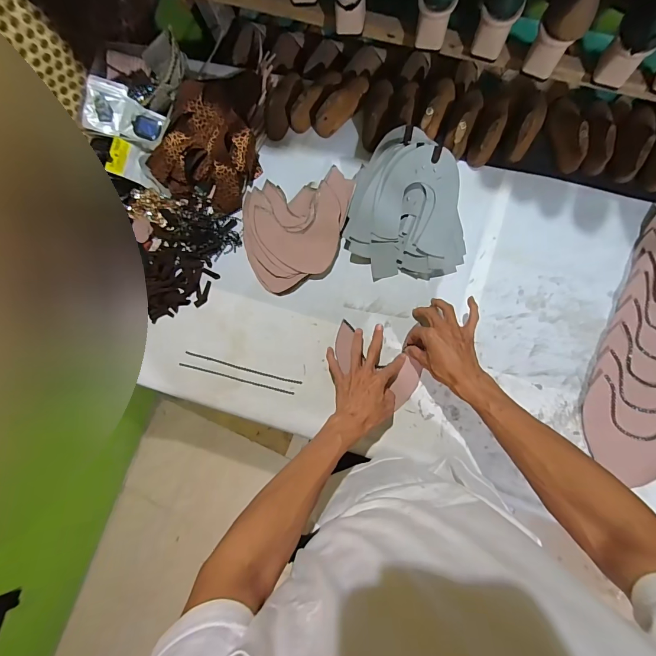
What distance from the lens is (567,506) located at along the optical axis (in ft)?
1.185

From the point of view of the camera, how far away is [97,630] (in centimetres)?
128.1

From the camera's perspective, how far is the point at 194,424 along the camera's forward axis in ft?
4.950

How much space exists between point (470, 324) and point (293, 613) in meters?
0.440

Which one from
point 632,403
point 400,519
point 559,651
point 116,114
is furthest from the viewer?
point 116,114

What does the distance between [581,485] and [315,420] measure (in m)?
0.395

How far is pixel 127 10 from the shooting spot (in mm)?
801

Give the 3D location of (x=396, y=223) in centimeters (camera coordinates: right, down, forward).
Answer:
(12.2, -18.7, 62.1)

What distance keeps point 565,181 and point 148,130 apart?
803 millimetres

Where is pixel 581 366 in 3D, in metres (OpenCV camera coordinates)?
(0.435, 0.065, 0.598)

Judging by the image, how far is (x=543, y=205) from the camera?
62.5 centimetres

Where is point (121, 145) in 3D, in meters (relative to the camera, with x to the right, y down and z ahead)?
(-0.400, -0.353, 0.674)

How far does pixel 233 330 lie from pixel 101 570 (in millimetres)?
1372

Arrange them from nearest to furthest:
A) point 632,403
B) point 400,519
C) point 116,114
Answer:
point 400,519, point 632,403, point 116,114

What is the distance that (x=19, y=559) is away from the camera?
114.8 centimetres

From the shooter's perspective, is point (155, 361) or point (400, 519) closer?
point (400, 519)

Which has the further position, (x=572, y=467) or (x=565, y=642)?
(x=572, y=467)

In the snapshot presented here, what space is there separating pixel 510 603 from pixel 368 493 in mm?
247

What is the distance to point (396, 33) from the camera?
587mm

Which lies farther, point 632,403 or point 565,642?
point 632,403

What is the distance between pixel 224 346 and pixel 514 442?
20.23 inches

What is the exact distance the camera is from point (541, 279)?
62.1cm

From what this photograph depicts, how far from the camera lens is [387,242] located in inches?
24.89
